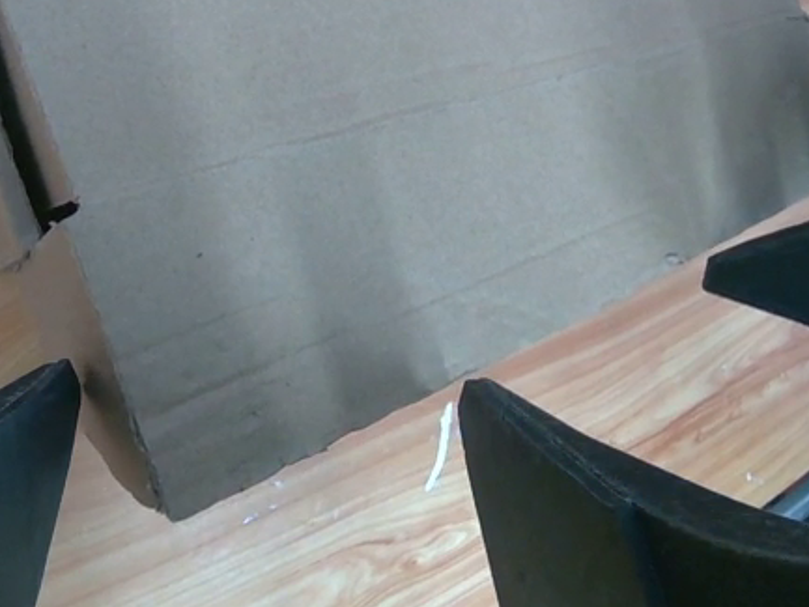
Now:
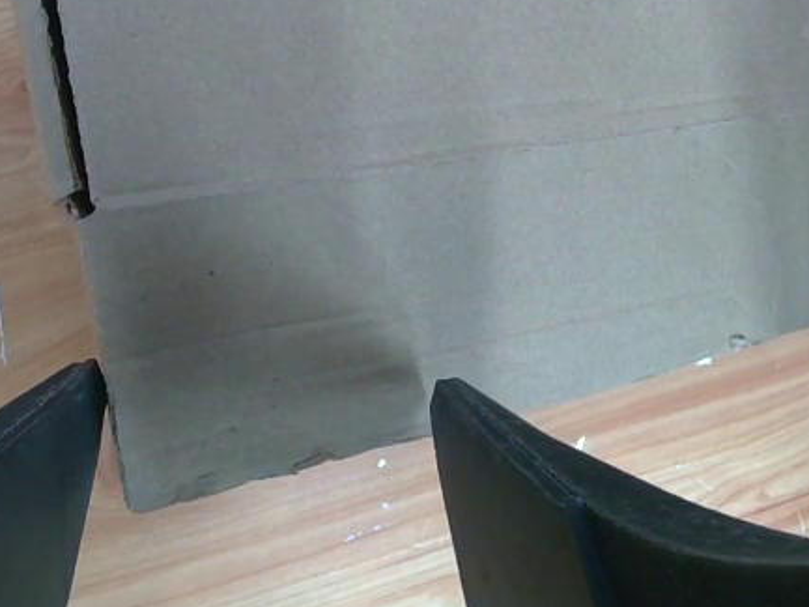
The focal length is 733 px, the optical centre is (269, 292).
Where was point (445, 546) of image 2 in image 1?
[340, 519]
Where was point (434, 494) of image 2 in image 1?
[322, 468]
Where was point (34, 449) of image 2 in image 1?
on the gripper
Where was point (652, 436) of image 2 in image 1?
hidden
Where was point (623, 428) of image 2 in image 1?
hidden
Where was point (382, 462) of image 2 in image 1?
hidden
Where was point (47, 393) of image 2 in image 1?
on the gripper
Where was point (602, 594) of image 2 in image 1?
on the gripper
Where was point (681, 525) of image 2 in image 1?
on the gripper
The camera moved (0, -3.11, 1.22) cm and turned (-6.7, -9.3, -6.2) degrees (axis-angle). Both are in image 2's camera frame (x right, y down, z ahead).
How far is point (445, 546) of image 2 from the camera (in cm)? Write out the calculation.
Same point in image 1: (340, 519)
Lens distortion: small
Corrected for the turn = (340, 519) rotated by (6.7, 9.3, 6.2) degrees = (438, 445)
Shift in y = 445 - 546 = -101 px
Pixels from centre = 445 - 292 = 153 px
Depth = (focal length * move down - pixels from centre * move ahead) / shift = (733 * (-3.11) - 153 * 1.22) / (-101) = (-2279.63 - 186.66) / (-101) = -2466.29 / (-101) = 24.4 cm
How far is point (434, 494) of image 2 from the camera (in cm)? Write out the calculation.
Same point in image 1: (322, 468)
Lens distortion: small
Corrected for the turn = (322, 468) rotated by (6.7, 9.3, 6.2) degrees = (427, 394)
Shift in y = 394 - 494 = -100 px
Pixels from centre = 394 - 292 = 102 px
Depth = (focal length * move down - pixels from centre * move ahead) / shift = (733 * (-3.11) - 102 * 1.22) / (-100) = (-2279.63 - 124.44) / (-100) = -2404.07 / (-100) = 24.0 cm
